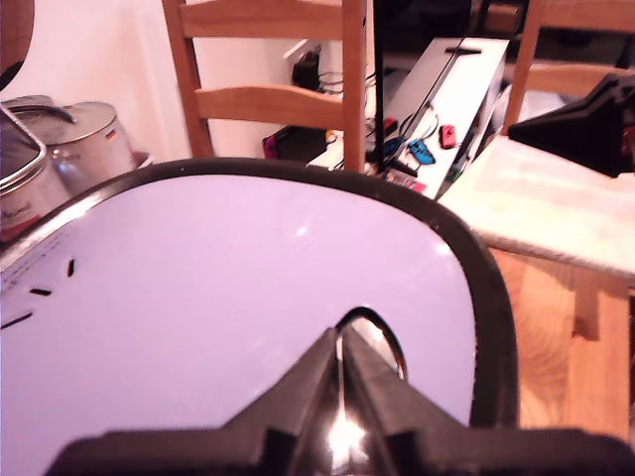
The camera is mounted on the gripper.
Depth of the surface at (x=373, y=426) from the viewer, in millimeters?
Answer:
84 mm.
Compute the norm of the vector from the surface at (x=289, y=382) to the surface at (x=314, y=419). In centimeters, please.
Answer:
1.2 cm.
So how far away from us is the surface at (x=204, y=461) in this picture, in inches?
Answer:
2.1 in.
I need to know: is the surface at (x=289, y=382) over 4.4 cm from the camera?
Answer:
Yes.
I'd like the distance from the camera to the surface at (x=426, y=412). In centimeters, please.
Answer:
8.4 cm.
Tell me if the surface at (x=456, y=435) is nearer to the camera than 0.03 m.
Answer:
No.
